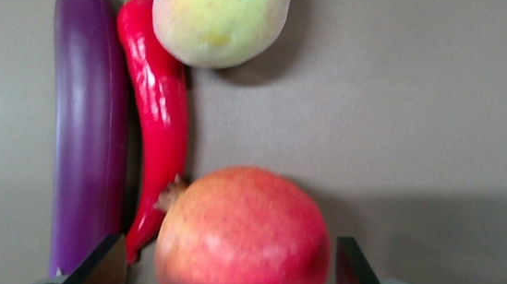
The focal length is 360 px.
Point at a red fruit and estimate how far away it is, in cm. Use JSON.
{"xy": [242, 246], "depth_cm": 13.4}
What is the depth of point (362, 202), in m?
0.195
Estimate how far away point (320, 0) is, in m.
0.210
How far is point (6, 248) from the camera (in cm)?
24.5
